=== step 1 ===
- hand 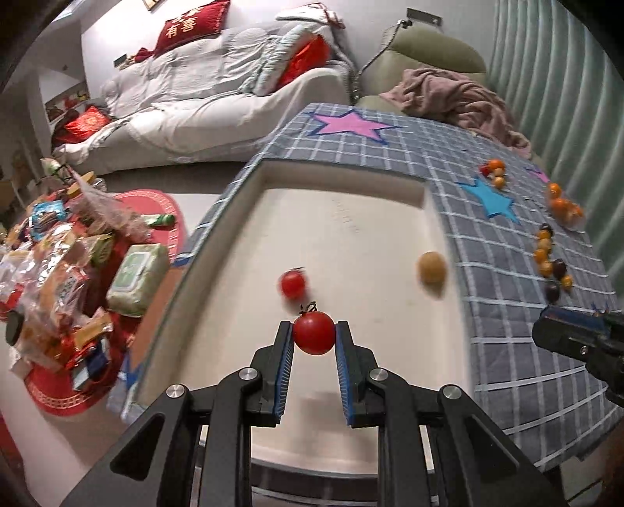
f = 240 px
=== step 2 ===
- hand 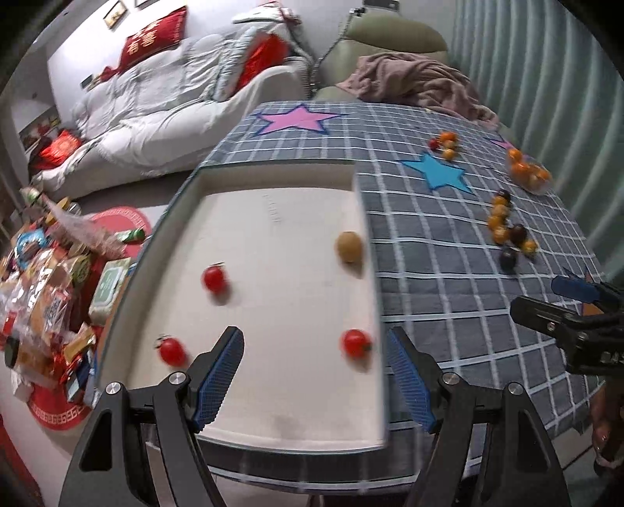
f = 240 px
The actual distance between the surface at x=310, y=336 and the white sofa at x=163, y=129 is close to 128.8 cm.
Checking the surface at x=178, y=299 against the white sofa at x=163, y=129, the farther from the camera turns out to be the white sofa at x=163, y=129.
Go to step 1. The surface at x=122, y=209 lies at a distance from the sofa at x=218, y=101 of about 85.7 cm.
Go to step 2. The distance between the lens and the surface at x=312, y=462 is 11.7 cm.
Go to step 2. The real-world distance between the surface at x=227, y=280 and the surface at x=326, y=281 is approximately 8.7 cm.
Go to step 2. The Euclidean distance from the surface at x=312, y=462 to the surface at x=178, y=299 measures 17.2 cm.
